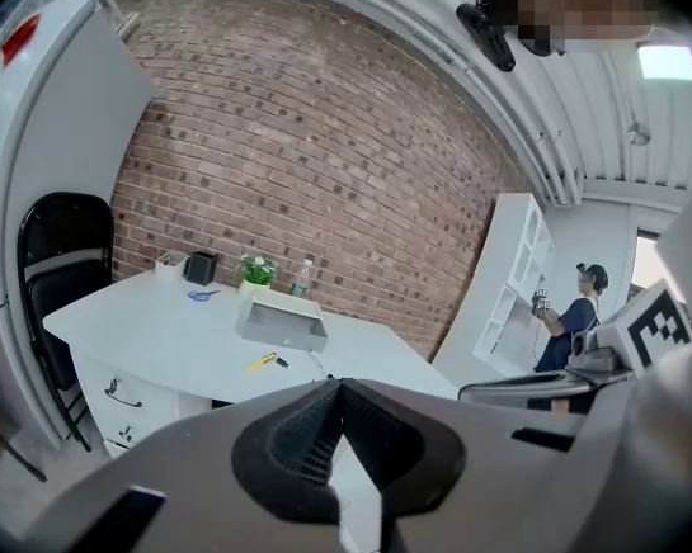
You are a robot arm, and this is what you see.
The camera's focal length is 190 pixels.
Between the plant seen at column 258, row 269 and the surface at column 340, row 391, the one closer to the camera is the surface at column 340, row 391.
The bottle seen at column 304, row 279 has a depth from the camera of 785mm.
Measured from the camera, the surface at column 180, row 159 is 586mm away.
As for the surface at column 405, row 315 and the surface at column 236, row 170, the farther away is the surface at column 405, row 315.
